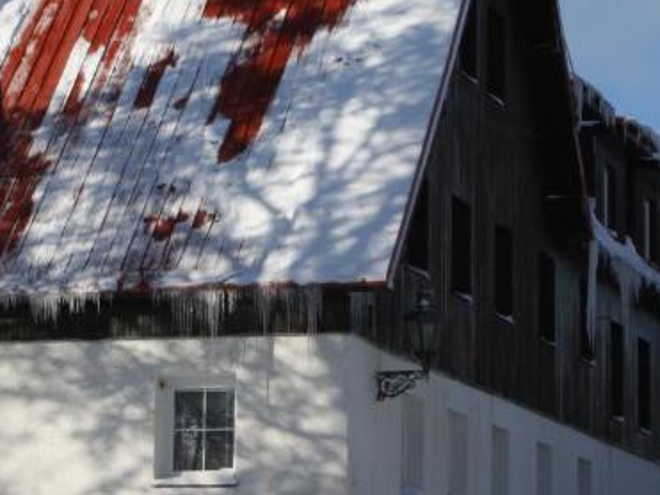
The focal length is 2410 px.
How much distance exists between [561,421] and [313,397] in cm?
908

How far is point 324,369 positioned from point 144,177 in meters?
2.92

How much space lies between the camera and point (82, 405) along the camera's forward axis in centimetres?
2490

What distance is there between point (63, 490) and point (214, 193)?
3.44 meters

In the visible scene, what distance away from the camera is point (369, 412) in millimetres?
24657

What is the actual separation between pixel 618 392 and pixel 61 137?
13.1m

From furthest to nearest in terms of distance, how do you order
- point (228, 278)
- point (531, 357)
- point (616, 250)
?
point (616, 250) → point (531, 357) → point (228, 278)

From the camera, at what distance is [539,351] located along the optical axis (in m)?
31.6

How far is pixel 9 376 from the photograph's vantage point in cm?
2516

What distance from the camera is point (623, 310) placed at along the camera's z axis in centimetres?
3717

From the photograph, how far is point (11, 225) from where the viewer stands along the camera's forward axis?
25173mm

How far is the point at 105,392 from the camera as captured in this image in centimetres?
2481

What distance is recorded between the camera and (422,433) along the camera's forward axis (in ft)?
87.4

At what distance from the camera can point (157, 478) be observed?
24606 millimetres

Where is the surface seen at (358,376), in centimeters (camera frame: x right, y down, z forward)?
(29, 130, 2437)

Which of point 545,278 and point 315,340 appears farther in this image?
point 545,278

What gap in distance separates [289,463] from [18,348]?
319 cm

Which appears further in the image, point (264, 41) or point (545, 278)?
point (545, 278)

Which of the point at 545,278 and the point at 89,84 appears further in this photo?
the point at 545,278

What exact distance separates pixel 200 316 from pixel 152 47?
13.1 feet

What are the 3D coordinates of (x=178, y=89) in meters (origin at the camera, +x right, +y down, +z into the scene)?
(-1.64, -1.71, 26.19)

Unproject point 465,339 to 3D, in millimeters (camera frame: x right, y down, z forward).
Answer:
(1578, 1069, 28237)

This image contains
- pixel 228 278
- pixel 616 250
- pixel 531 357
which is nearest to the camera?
pixel 228 278
